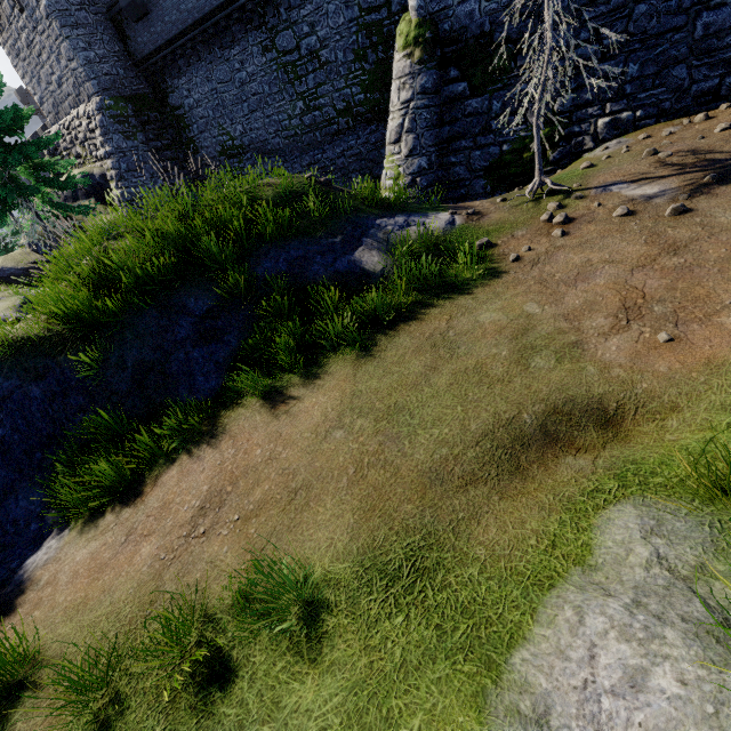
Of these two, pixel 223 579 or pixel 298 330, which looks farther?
pixel 298 330

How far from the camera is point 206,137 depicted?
23.6 m

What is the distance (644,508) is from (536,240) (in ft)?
20.3

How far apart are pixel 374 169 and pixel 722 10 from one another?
12.7 metres

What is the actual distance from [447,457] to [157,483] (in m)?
4.89

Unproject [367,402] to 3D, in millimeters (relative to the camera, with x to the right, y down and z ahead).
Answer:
(27, 587, 5781)

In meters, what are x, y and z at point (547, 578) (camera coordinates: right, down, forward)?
(1.56, 1.83, 3.14)

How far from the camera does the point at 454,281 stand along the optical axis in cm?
771

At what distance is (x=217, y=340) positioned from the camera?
769cm

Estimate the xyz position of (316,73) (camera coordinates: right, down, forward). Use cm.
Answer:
(-236, -1420, 1778)

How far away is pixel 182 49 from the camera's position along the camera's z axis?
2045cm

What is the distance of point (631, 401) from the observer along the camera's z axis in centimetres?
434

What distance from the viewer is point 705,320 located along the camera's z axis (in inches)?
186

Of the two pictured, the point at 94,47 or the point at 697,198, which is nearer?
the point at 697,198

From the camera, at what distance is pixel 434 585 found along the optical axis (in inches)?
140

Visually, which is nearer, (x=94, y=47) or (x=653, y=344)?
(x=653, y=344)

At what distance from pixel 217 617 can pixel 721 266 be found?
8244 mm

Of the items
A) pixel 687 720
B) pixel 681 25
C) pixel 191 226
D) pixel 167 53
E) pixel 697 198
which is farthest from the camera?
pixel 167 53

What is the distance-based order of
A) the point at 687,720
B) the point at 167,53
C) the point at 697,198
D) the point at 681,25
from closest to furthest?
the point at 687,720, the point at 697,198, the point at 681,25, the point at 167,53

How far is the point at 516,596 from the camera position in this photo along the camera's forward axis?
3098mm

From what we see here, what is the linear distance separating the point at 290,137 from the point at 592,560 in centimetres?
2352

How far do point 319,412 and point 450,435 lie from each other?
2.24m

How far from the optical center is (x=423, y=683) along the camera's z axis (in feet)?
9.30
